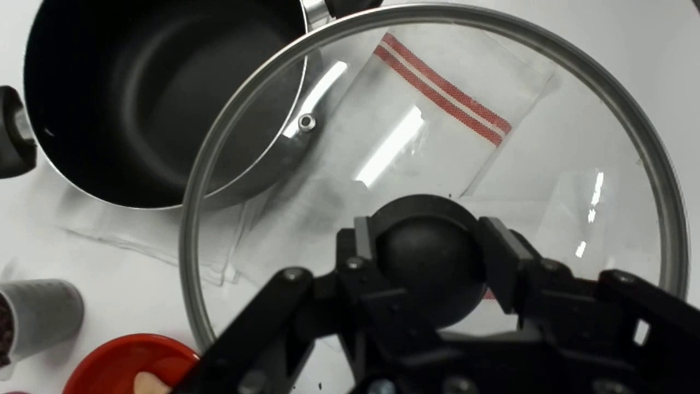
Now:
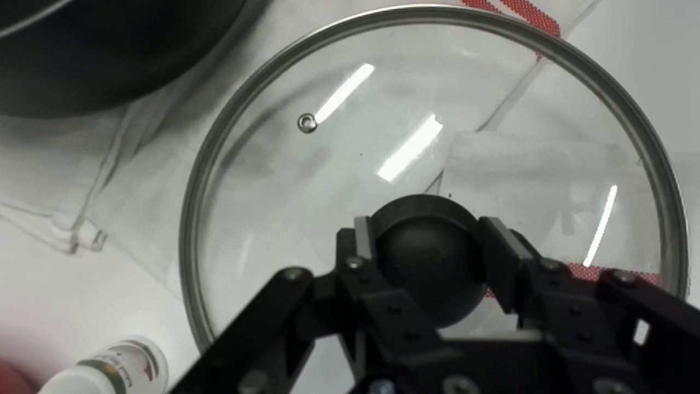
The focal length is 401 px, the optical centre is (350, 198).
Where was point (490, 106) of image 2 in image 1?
[469, 177]
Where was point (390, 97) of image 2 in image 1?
[405, 177]
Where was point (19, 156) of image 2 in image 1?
hidden
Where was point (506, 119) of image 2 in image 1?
[480, 184]
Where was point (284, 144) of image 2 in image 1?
[342, 210]
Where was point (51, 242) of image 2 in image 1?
[210, 280]
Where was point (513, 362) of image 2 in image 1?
on the gripper
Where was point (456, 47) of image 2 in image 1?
[445, 141]
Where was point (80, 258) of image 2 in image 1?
[226, 288]
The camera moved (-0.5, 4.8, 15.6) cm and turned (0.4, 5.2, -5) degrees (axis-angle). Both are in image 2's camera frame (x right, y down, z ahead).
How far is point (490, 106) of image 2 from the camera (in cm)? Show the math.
In image 1: (469, 177)
Lens distortion: small
Corrected for the turn = (469, 177) rotated by (-0.4, -5.2, 5) degrees = (432, 189)
Disparity in y = 189 − 106 = 83 px
Pixels from centre = 189 − 198 = -9 px
Depth = (focal length × move down − pixels from centre × move ahead) / disparity = (401 × 4.8 − (-9) × 15.6) / 83 = (1924.8 − (-140.4)) / 83 = 2065.2 / 83 = 24.9 cm
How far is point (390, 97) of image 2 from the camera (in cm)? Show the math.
In image 1: (405, 177)
Lens distortion: small
Corrected for the turn = (405, 177) rotated by (-0.4, -5.2, 5) degrees = (370, 183)
Disparity in y = 183 − 97 = 86 px
Pixels from centre = 183 − 198 = -15 px
Depth = (focal length × move down − pixels from centre × move ahead) / disparity = (401 × 4.8 − (-15) × 15.6) / 86 = (1924.8 − (-234)) / 86 = 2158.8 / 86 = 25.1 cm
